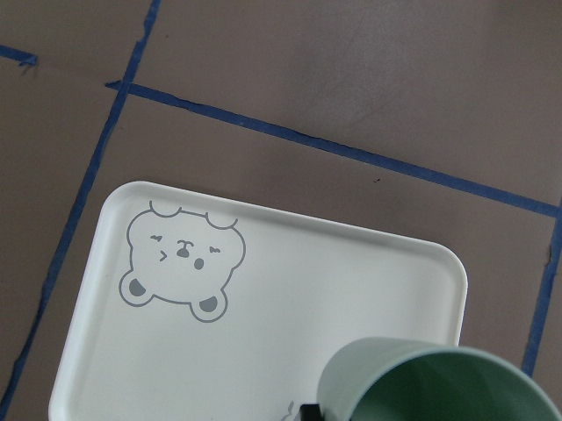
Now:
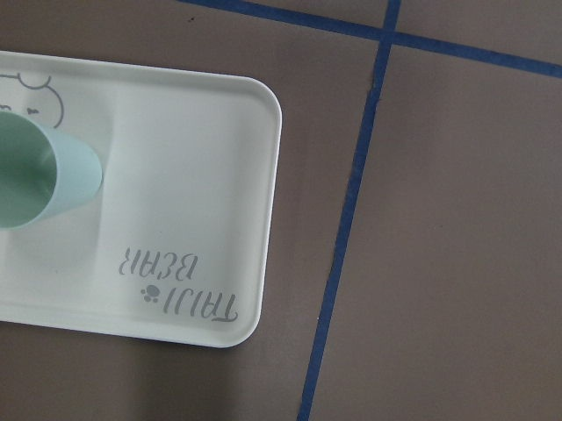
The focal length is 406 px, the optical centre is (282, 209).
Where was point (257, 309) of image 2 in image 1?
out of view
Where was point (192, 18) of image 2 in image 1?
[379, 180]
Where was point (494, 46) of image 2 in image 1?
out of view
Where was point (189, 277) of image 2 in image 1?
out of view
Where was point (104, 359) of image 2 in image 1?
out of view
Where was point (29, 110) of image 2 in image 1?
[211, 249]
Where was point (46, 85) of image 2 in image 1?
[232, 227]
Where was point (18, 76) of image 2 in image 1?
[205, 215]
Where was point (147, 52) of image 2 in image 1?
[334, 206]
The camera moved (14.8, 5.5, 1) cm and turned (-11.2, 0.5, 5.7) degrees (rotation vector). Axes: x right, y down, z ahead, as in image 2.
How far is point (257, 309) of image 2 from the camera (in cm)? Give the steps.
Same point in image 1: out of view, so can't triangulate
Depth ≈ 34.3 cm
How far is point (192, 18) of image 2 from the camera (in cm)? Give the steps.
Same point in image 1: (379, 180)
Lens distortion: small
Corrected for the turn = (379, 180) rotated by (11.2, -0.5, -5.7) degrees = (371, 88)
Shift in x = 371 − 192 = 179 px
Pixels from centre = 371 − 282 = 89 px
Depth = (focal length × move right − pixels from centre × move ahead) / shift = (406 × 14.8 − 89 × 1) / 179 = (6008.8 − 89) / 179 = 5919.8 / 179 = 33.1 cm
